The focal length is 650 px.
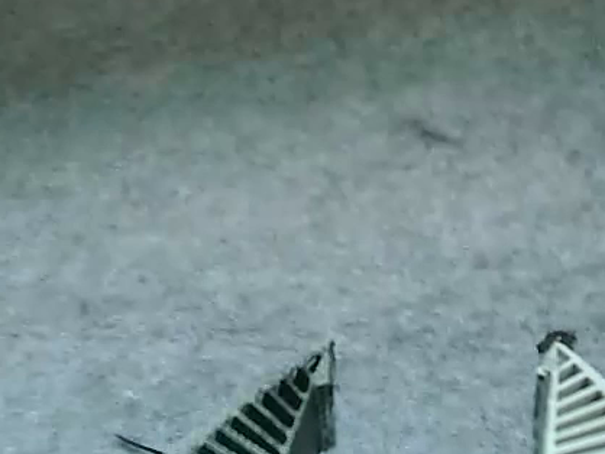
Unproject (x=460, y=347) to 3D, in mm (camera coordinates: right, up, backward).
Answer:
(60, -46, -241)

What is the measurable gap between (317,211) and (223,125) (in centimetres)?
8.8

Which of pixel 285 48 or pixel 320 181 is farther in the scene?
pixel 285 48

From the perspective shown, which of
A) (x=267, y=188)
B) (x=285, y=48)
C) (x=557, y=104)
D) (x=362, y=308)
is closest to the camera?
(x=362, y=308)

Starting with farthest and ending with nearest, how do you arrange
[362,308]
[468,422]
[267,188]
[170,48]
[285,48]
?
[170,48]
[285,48]
[267,188]
[362,308]
[468,422]

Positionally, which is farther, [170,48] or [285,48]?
[170,48]

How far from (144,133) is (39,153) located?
0.216ft

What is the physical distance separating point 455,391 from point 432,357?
16mm

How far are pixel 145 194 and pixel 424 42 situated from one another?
0.17m

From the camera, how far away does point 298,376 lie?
125mm

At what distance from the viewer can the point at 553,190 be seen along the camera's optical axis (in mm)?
269

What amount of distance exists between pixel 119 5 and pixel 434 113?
0.831 feet

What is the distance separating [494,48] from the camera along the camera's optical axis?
0.33 metres

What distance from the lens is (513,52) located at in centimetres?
32.3

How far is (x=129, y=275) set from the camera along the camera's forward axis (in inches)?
12.47

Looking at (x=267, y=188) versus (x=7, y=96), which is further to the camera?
(x=7, y=96)

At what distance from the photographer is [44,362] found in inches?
11.85

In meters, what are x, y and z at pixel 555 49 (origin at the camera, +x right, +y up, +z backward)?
(0.123, 0.086, -0.316)

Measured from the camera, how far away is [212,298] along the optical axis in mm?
293

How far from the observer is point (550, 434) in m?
0.10

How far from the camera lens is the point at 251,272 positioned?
29.5cm

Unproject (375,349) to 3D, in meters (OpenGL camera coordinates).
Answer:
(0.029, -0.048, -0.253)

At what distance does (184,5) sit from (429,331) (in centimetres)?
28.9
